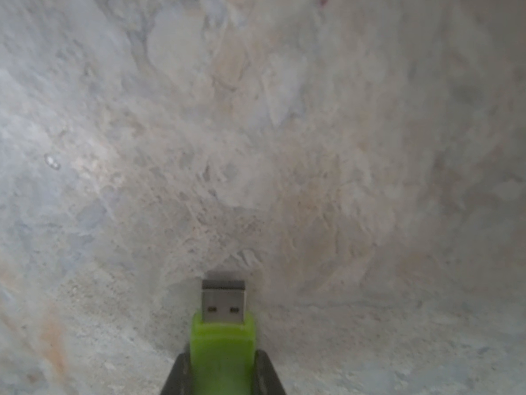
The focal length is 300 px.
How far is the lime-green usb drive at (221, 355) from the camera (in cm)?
8.4
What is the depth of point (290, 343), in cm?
9.9
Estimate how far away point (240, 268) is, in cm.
8.5
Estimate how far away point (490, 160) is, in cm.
7.4
